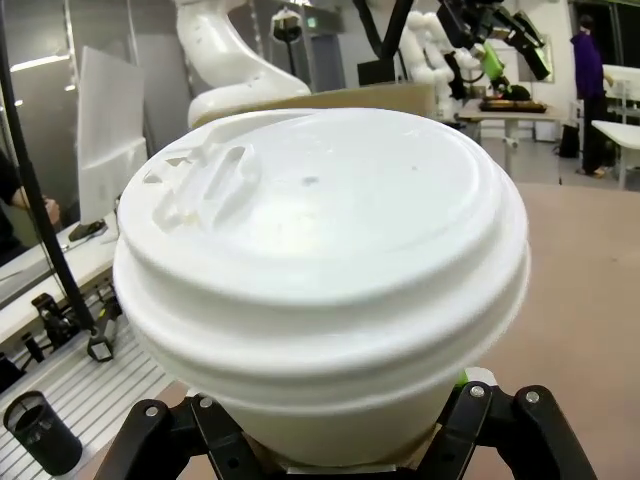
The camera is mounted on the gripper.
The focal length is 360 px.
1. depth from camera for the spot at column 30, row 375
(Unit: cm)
53.8
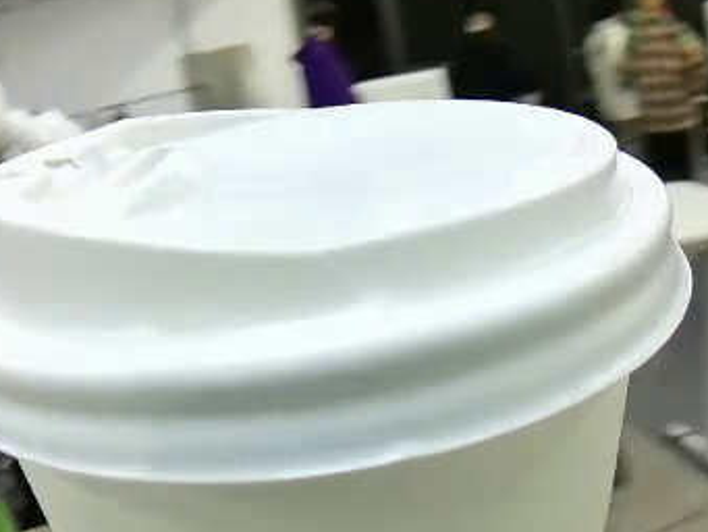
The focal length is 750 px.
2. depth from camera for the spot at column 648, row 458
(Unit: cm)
244.5
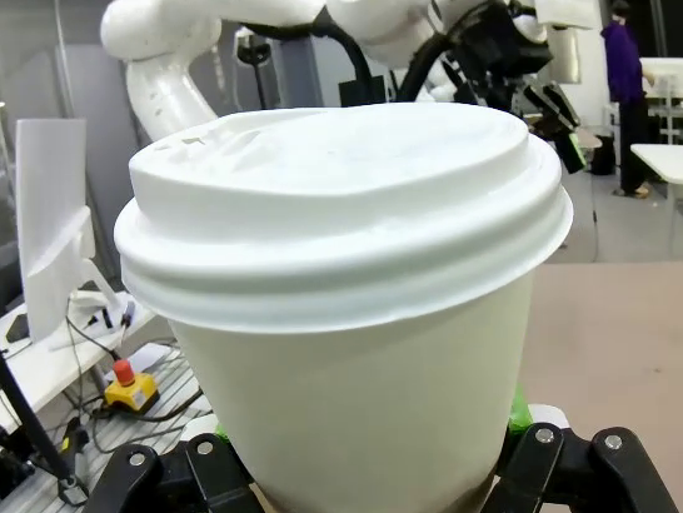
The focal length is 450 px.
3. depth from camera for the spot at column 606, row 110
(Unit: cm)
478.1
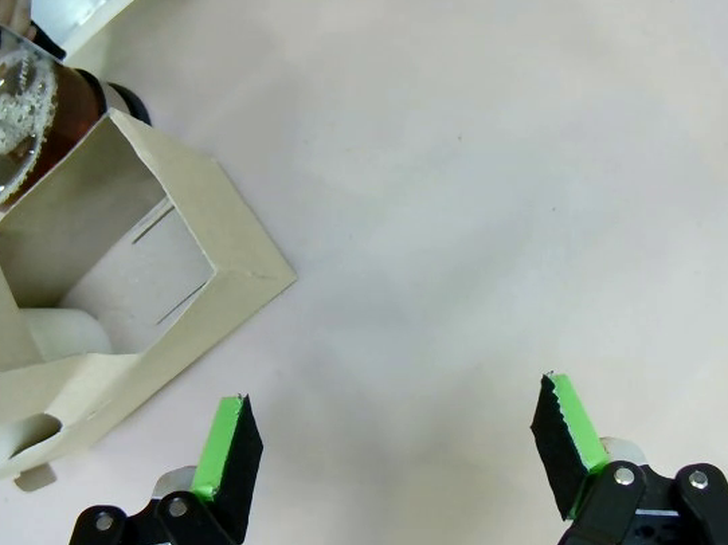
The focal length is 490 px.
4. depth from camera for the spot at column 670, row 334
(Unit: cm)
21.5
